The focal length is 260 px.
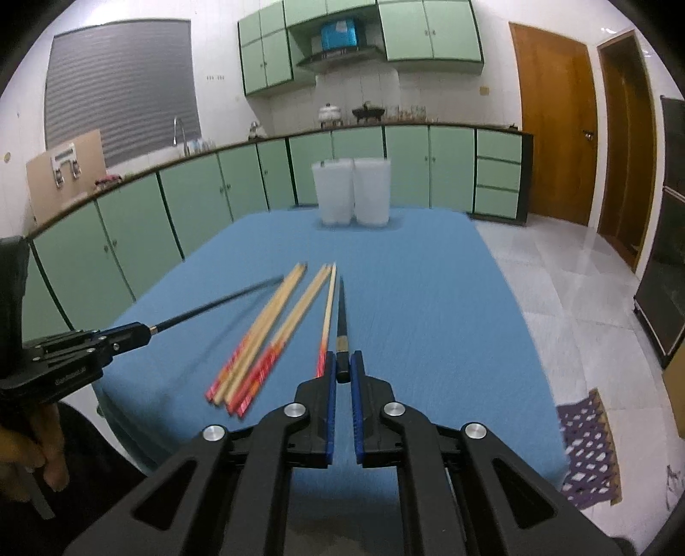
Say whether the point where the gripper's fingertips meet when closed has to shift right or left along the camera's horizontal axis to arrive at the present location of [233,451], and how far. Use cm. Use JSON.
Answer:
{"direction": "left", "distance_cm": 3.0}

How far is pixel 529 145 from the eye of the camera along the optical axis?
135.7 centimetres

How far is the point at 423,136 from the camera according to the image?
1.705 meters

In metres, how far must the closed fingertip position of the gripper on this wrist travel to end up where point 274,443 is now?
0.075

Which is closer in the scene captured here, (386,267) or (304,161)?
(386,267)

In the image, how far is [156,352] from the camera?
0.253 metres

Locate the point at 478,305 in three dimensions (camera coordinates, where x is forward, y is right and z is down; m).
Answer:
(0.271, 0.154, 0.016)

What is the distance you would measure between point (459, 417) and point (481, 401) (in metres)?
0.024

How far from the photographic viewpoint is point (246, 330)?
0.275 m

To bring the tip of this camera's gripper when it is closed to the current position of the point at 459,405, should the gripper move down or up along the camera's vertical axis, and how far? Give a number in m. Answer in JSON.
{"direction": "down", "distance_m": 0.051}

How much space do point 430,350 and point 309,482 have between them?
0.152m

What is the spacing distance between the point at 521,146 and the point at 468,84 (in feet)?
2.870

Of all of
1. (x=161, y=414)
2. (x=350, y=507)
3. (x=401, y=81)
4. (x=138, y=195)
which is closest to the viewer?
(x=350, y=507)

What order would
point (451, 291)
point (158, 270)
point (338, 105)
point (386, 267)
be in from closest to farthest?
point (451, 291) → point (386, 267) → point (158, 270) → point (338, 105)

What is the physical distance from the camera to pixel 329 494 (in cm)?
13.2

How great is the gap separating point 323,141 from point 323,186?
1.929 metres

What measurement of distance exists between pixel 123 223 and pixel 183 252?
475 millimetres

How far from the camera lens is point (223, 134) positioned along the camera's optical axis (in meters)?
2.042

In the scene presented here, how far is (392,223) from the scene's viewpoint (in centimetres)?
50.0

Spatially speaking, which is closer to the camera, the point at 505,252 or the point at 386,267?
the point at 386,267

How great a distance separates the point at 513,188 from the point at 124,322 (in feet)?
7.498

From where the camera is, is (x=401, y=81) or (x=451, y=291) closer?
(x=451, y=291)

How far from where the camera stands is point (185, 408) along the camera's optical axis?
19.0cm

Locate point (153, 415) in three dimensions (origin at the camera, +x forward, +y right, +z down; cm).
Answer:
(18.0, -17.9, 11.8)

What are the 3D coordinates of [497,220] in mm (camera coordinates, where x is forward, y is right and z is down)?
(1817, 1262, -579)

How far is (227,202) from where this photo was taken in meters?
1.710

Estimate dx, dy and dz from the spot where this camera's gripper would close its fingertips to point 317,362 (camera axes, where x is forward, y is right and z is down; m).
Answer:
(0.100, -0.024, 0.027)
